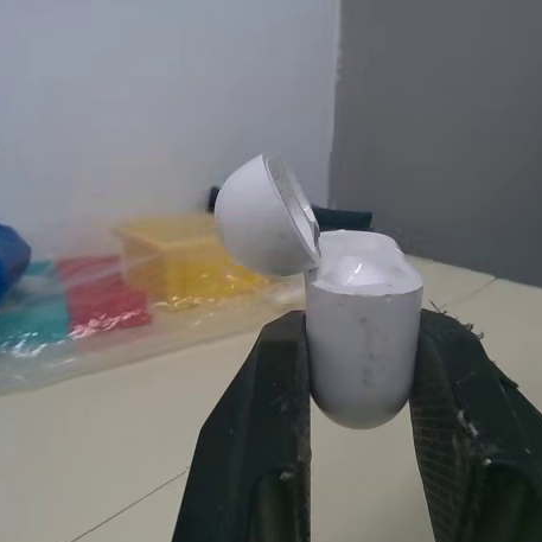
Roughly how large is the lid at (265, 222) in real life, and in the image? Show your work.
True size ≈ 2.0 cm
Edge pixels: (238, 168), (291, 274)
Size in pixels = √((291 - 238)² + (274 - 168)²) = 119 px
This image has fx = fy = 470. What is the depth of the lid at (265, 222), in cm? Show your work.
Distance from the camera = focal length × true size / size in pixels = 470 × 2.0 / 119 = 7.9 cm
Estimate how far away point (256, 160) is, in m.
0.079
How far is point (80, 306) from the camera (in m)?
0.415
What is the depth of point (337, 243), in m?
0.084
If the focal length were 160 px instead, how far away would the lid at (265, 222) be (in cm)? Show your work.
Distance from the camera = focal length × true size / size in pixels = 160 × 2.0 / 119 = 2.7 cm
